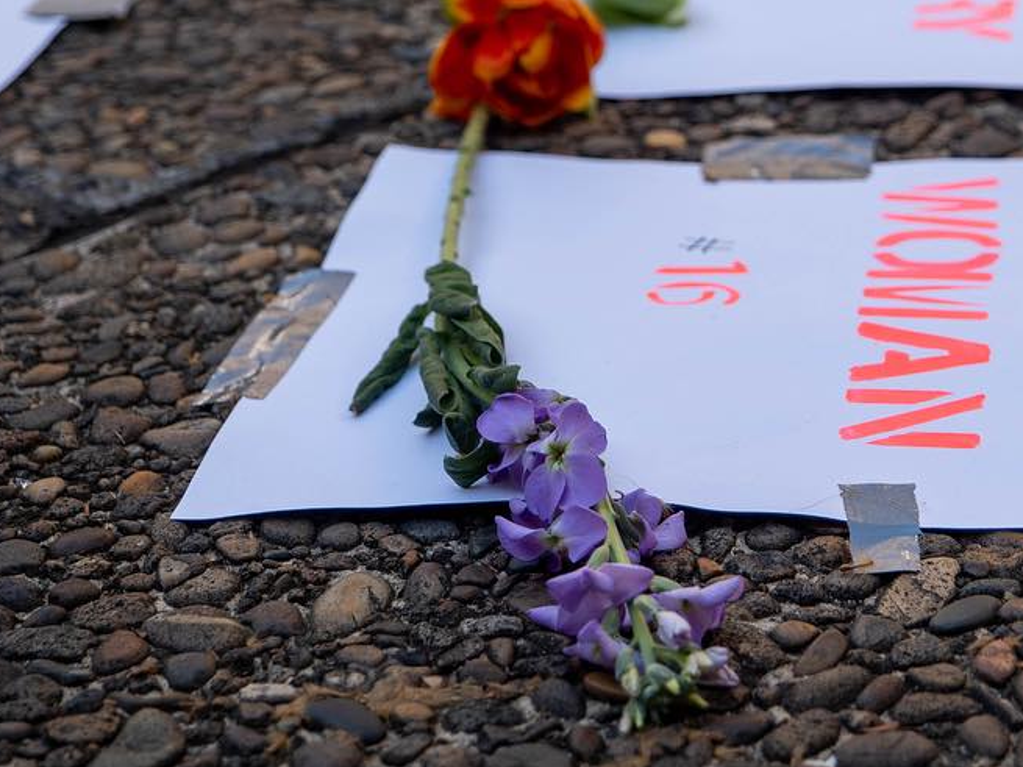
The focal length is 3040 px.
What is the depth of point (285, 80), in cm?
82.1
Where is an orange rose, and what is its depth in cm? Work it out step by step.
Position in the image: (514, 50)
Endpoints: (438, 46), (600, 57)
Size in the image = √((600 − 438)² + (57 − 46)²) = 162 px
Actual size ≈ 4.1 cm
Distance from the camera = focal length × actual size / size in the image = 3040 × 4.1 / 162 = 76.9 cm
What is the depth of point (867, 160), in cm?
76.8
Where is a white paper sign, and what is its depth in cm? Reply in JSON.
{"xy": [961, 339], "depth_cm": 69.3}
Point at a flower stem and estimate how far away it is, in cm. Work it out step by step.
Position in the image: (463, 185)
Endpoints: (444, 261), (480, 103)
Size in the image = √((480 − 444)² + (261 − 103)²) = 162 px
Actual size ≈ 3.9 cm
Distance from the camera = focal length × actual size / size in the image = 3040 × 3.9 / 162 = 73.2 cm
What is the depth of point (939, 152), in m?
0.77
